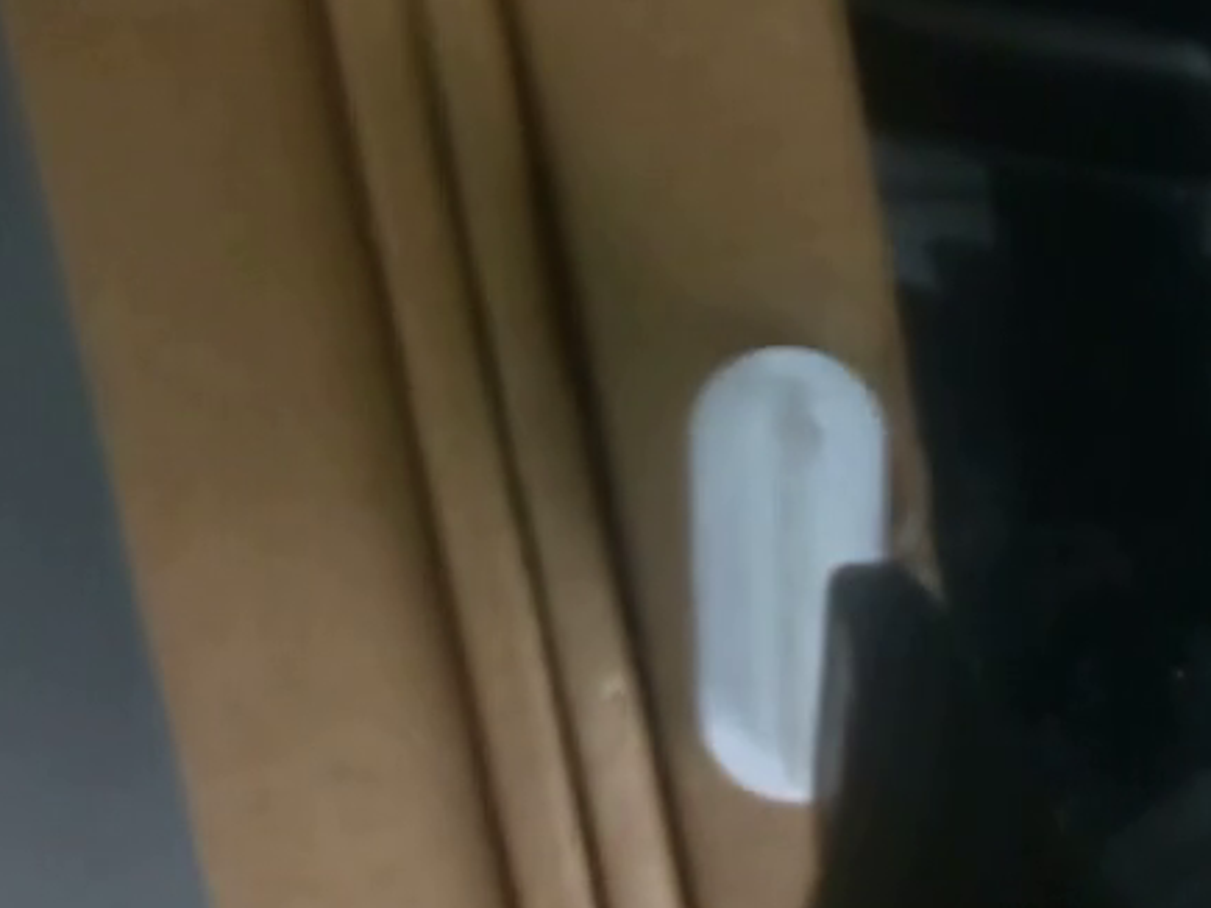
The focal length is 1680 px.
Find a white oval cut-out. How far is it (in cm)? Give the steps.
Location: (780, 569)
Endpoints: (787, 346), (787, 803)
Size in pixels = 803 - 346 = 457 px
Actual size ≈ 4.1 cm
Distance = focal length · actual size / size in pixels = 1680 · 4.1 / 457 = 15.1 cm
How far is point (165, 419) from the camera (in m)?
0.15
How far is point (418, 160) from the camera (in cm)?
14.4
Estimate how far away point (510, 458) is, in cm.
14.7
